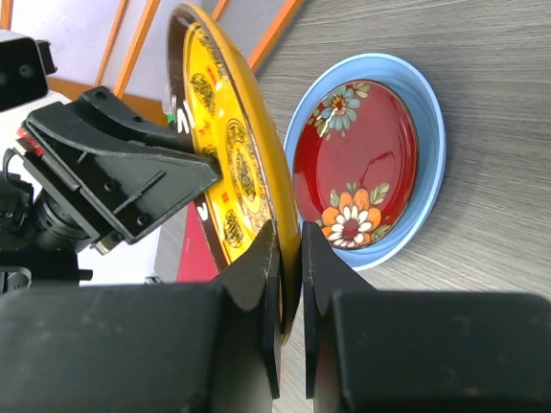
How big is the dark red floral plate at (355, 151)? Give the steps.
Physical size ≈ 15.5 cm
Opposite edges: (337, 248), (373, 82)
Size in pixels = sqrt((373 - 337)^2 + (248 - 82)^2) = 170 px
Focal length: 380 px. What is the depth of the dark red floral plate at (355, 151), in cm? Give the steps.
Distance = focal length * physical size / size in pixels = 380 * 15.5 / 170 = 34.6 cm
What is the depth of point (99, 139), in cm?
22.8
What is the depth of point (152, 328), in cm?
3.2
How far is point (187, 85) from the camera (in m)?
0.200
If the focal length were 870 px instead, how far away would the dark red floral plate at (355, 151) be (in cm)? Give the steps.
Distance = focal length * physical size / size in pixels = 870 * 15.5 / 170 = 79.3 cm
